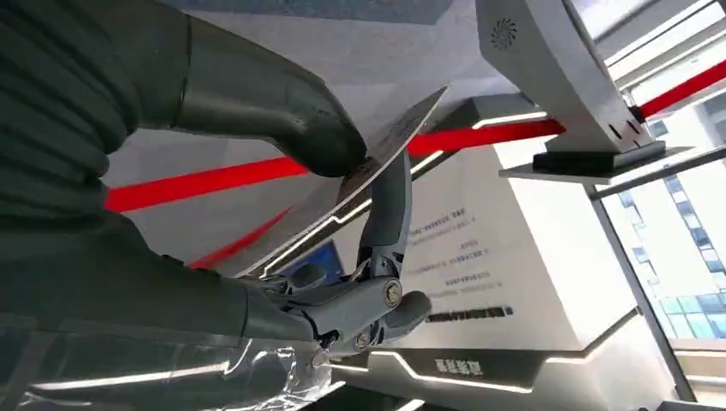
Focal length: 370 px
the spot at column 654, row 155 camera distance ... 102 cm
